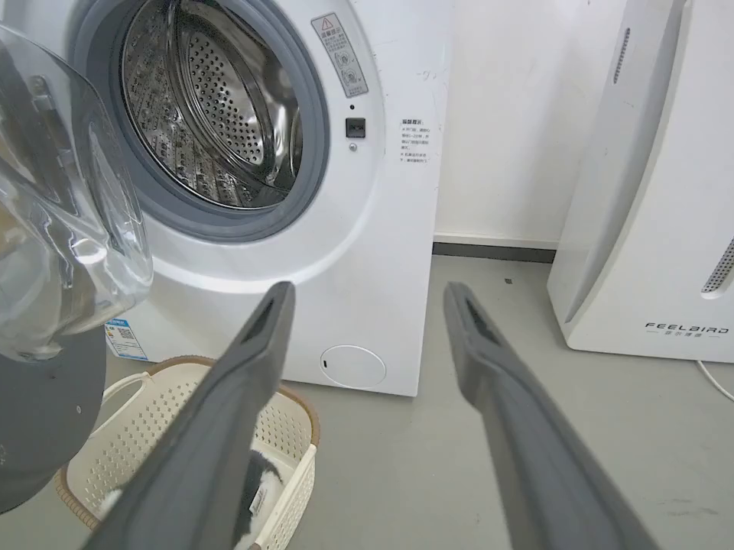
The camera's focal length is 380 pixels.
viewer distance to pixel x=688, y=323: 669 millimeters
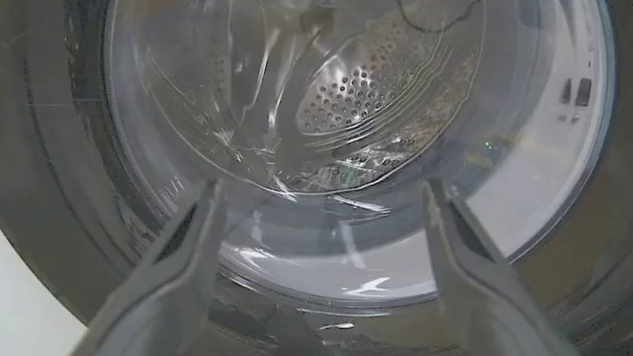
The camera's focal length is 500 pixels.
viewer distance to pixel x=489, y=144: 409 millimeters
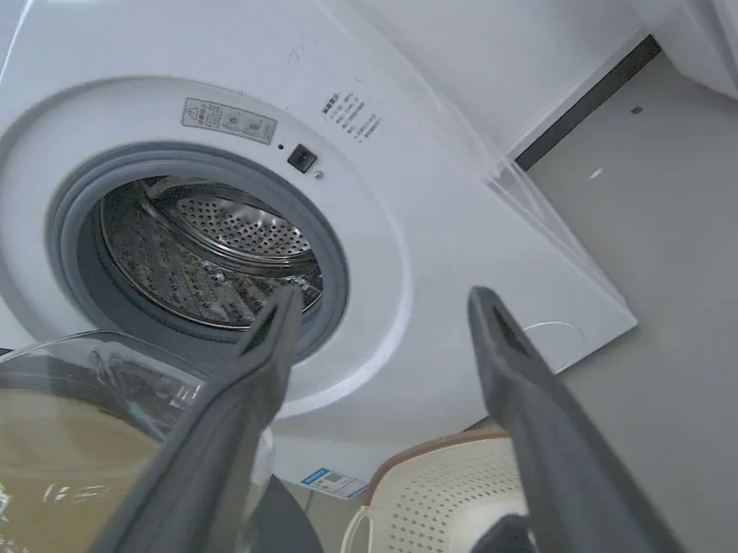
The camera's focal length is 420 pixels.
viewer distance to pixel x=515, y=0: 738 millimeters
